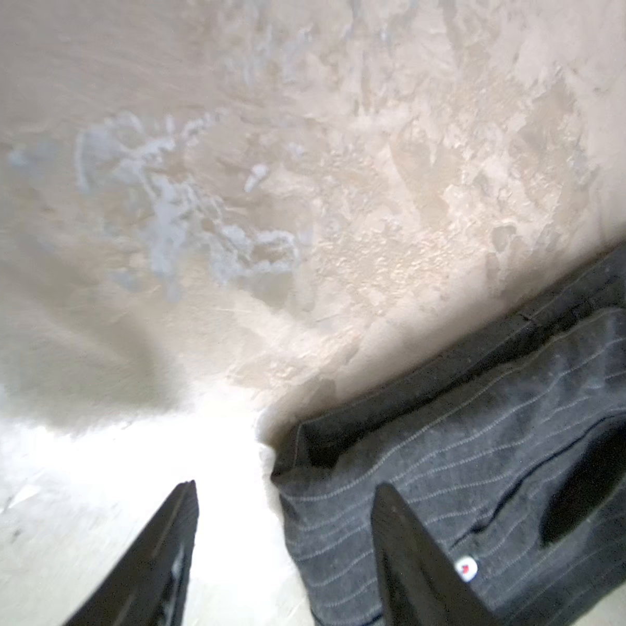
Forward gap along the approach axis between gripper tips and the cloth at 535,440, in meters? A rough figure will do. 0.05 meters
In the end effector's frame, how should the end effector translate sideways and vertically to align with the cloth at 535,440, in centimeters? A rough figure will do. 12 centimeters right; 4 centimeters down
